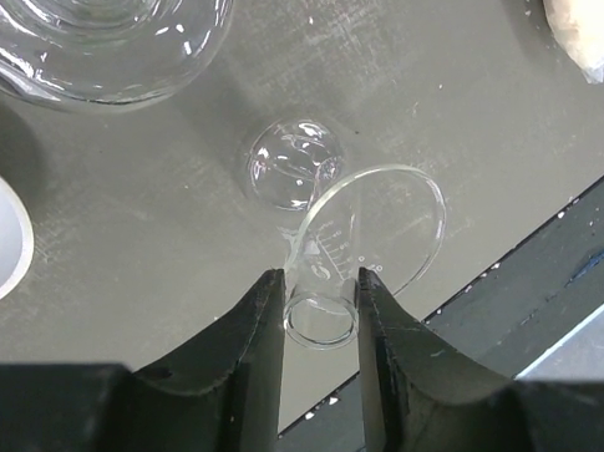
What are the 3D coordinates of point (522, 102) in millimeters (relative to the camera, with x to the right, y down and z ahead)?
(116, -65, 250)

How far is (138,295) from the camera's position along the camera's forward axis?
0.714 ft

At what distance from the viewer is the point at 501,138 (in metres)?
0.256

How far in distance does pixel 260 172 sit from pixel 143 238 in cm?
5.6

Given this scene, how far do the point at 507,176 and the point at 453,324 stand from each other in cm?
10.2

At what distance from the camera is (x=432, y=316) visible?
303 millimetres

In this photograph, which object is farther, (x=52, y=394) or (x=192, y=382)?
(x=192, y=382)

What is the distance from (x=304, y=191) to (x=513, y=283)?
17.5 cm

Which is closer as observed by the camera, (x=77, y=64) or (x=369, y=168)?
(x=77, y=64)

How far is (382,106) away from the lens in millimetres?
219

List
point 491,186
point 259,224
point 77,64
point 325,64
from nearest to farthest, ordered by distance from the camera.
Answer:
point 77,64 → point 325,64 → point 259,224 → point 491,186

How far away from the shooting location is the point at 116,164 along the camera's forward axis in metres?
0.187

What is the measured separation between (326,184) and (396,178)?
40mm

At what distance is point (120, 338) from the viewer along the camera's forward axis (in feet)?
0.737

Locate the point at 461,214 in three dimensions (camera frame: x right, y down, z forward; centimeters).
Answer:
(9.0, -0.6, 27.2)

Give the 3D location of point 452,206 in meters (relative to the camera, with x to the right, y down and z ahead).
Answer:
(0.083, -0.011, 0.266)

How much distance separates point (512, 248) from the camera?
30.3cm

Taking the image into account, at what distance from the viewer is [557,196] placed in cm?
29.6

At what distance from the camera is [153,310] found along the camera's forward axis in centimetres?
22.4

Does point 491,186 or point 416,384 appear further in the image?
point 491,186

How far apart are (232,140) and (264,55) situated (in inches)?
1.42

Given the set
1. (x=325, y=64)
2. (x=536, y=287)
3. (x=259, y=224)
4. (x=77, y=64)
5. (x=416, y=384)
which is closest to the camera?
(x=416, y=384)

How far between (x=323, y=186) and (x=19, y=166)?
0.400ft
